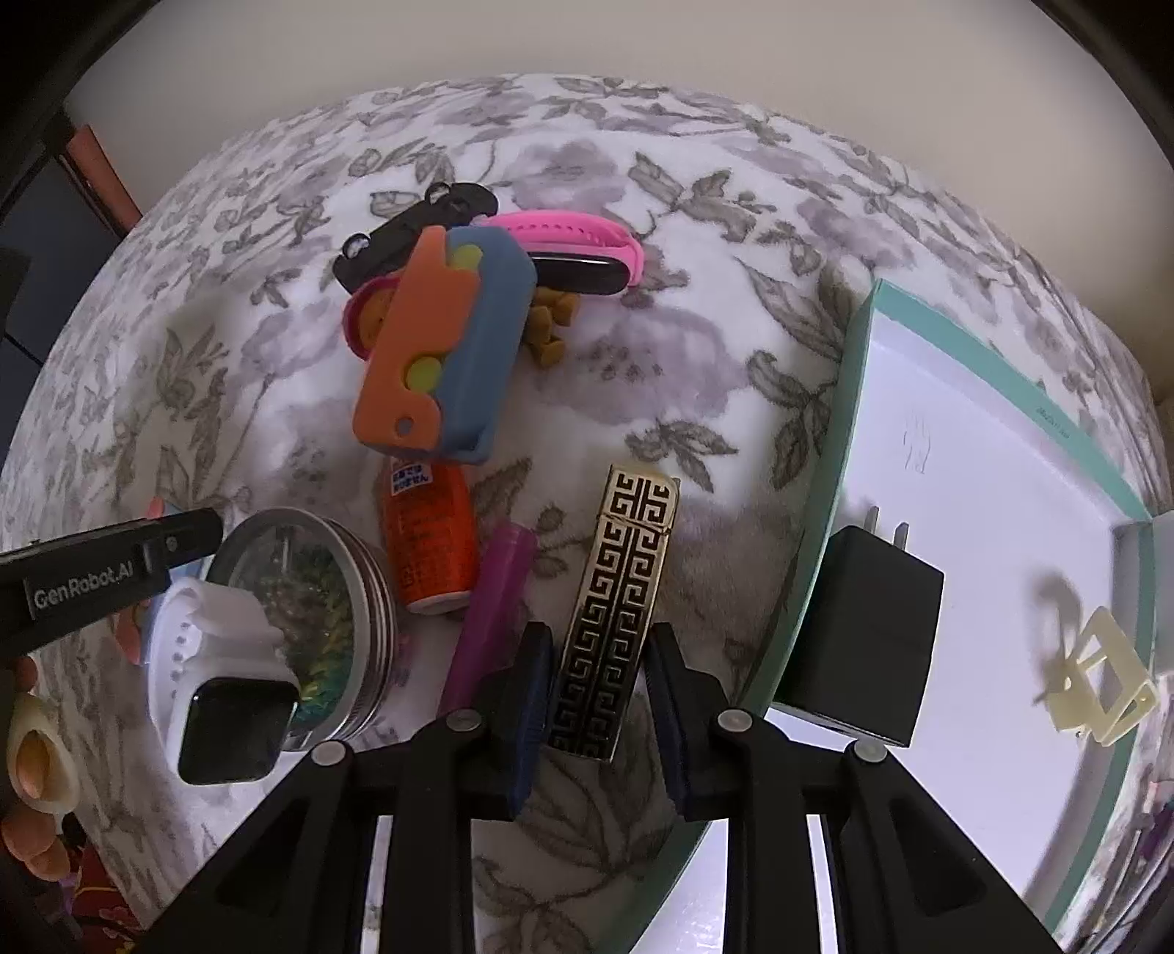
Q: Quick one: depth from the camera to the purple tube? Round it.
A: around 4 in
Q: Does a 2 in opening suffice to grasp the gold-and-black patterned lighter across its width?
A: yes
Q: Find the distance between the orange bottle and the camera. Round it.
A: around 5 in
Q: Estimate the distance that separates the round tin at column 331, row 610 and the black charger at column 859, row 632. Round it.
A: around 5 in
